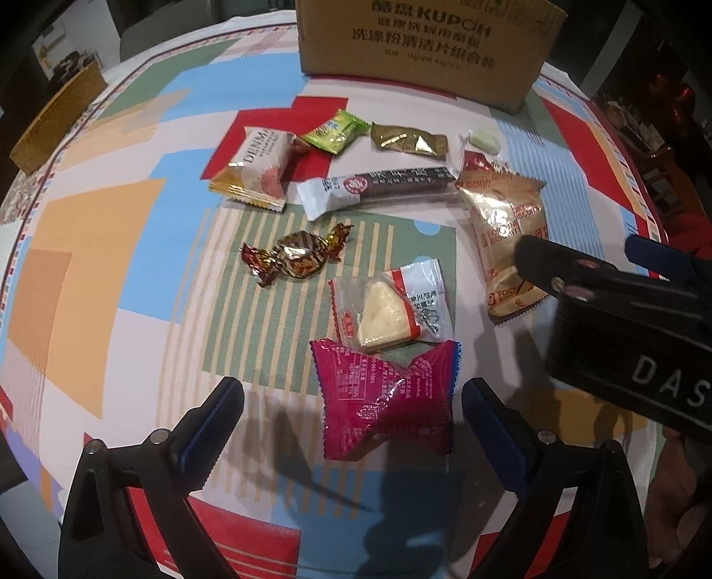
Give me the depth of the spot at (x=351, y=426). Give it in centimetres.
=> 10.3 centimeters
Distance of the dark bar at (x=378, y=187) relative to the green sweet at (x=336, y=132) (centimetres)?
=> 6.3 centimeters
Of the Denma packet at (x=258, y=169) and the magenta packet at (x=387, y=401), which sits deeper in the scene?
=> the Denma packet
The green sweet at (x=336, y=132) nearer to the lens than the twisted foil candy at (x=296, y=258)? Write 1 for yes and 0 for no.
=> 0
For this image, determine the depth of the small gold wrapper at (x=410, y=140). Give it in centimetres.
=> 17.0 centimeters
